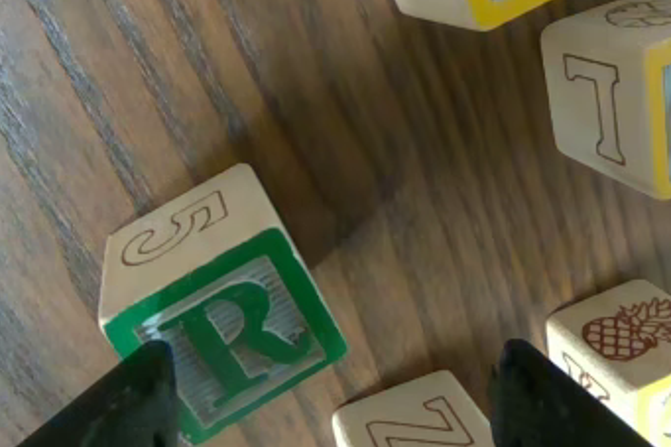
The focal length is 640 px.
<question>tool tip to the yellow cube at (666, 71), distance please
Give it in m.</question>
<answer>0.075 m</answer>
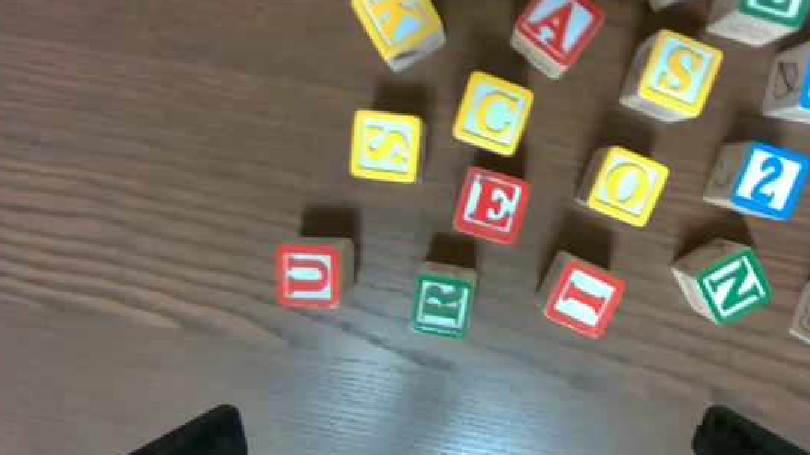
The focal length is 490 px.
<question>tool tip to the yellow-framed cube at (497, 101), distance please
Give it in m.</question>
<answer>0.163 m</answer>
